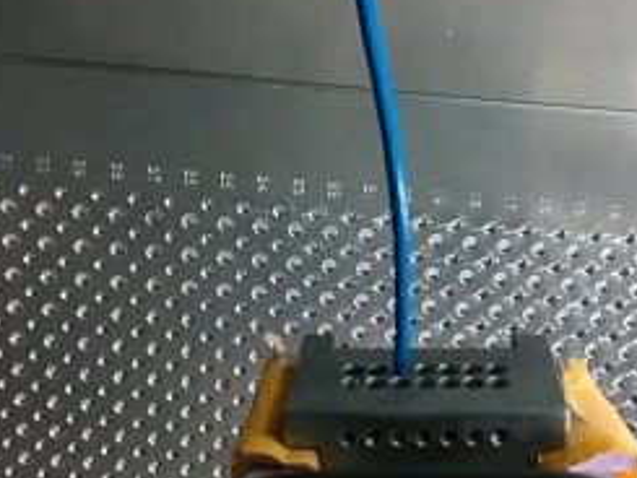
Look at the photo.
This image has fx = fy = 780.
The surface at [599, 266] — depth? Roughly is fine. 437 millimetres
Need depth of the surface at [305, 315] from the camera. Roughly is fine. 465 millimetres
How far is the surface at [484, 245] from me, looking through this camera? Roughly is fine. 442 millimetres
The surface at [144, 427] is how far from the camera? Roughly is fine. 494 millimetres
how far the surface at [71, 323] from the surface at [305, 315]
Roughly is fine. 137 millimetres
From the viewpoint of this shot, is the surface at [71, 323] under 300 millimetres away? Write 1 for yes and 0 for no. 0
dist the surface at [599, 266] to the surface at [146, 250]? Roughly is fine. 260 millimetres
